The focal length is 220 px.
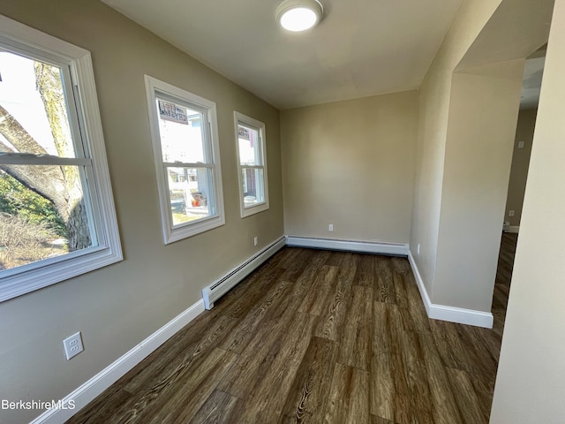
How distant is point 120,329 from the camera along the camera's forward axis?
1.52m

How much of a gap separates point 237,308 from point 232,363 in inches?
25.9

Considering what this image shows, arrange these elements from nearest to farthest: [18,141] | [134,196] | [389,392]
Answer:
[18,141] < [389,392] < [134,196]

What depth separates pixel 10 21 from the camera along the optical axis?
3.40 feet

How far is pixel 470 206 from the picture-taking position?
176cm

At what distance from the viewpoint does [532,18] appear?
1.06 metres

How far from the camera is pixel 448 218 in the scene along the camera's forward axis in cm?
182

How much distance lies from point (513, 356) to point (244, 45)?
8.15 ft

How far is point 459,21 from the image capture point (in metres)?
1.48

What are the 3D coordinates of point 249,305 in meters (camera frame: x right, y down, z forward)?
(-0.34, 0.95, 2.29)

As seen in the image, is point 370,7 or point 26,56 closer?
point 26,56

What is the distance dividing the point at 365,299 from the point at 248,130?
2.58 metres

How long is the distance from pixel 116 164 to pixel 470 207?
2.60 meters

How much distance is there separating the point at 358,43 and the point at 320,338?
8.05ft

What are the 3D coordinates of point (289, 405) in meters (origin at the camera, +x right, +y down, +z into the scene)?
(0.04, 1.12, 1.30)

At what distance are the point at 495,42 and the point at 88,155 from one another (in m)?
2.46

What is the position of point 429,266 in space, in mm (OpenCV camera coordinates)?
(1399, 517, 2141)

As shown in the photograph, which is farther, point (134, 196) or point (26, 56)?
point (134, 196)

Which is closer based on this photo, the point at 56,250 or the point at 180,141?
the point at 56,250

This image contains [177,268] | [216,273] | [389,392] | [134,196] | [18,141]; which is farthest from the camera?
[216,273]

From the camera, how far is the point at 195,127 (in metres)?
2.20

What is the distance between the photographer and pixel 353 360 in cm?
158

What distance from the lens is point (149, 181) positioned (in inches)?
66.5
